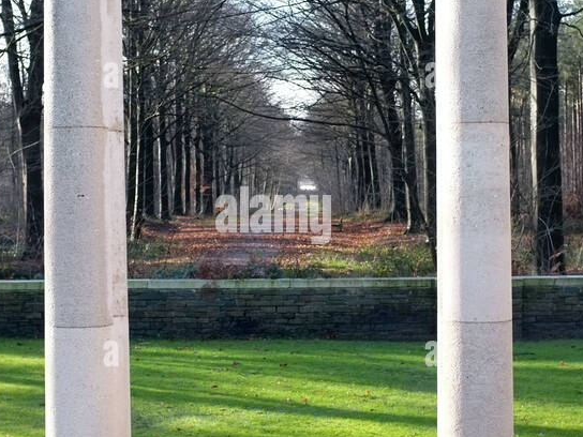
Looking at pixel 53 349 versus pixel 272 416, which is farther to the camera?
pixel 272 416

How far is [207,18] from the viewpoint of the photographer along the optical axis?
116 feet

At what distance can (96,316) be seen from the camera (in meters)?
8.93

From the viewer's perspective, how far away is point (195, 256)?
33.0 meters

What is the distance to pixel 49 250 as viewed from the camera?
8982mm

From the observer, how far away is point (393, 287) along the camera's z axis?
73.9 ft

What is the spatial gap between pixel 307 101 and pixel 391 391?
30.8 m

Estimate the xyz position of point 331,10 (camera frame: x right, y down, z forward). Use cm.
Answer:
(122, -633, 3411)

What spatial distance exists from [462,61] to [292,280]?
14.3 metres

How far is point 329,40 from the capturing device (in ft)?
112

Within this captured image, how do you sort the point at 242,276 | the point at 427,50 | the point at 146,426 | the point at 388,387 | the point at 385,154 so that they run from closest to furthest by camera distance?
1. the point at 146,426
2. the point at 388,387
3. the point at 242,276
4. the point at 427,50
5. the point at 385,154

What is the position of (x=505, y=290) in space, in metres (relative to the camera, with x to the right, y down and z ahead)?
(1.73, 0.59, 8.97)

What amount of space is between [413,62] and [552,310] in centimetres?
1125

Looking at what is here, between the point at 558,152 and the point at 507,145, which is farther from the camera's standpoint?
the point at 558,152

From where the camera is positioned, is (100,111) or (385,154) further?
(385,154)

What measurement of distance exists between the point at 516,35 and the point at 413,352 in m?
12.0

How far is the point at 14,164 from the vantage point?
35.2 m

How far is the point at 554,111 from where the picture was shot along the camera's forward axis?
1080 inches

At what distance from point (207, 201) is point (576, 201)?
104 feet

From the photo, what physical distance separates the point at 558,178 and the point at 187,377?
13077 mm

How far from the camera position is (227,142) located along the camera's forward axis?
62973 millimetres

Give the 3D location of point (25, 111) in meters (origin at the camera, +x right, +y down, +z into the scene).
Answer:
(-7.34, -2.93, 30.60)

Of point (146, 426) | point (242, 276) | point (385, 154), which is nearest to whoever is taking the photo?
point (146, 426)
